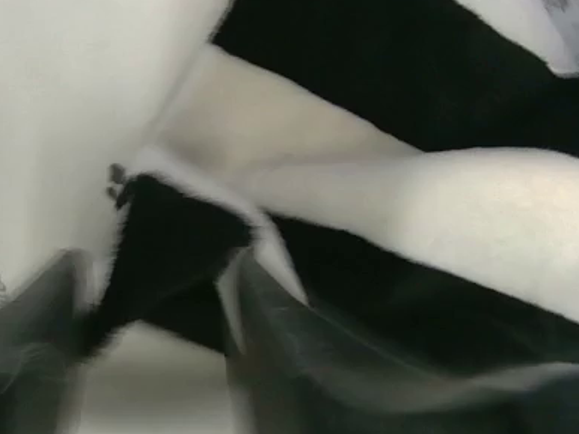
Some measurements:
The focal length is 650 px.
Prompt: How far does the camera sit from point (90,41), in centimeters?
Response: 25.9 cm

Prompt: Say the depth of point (419,288). Answer in centimeters.
Response: 24.0 cm

Prompt: how far away is point (494,195) from the camera in this shot
Answer in centimeters.
Response: 23.5 cm

Prompt: distance from camera to point (560,195), in centimeters?
Response: 23.7 cm

Prompt: Find the depth of point (439,262). Answer in centimeters.
Response: 23.6 cm

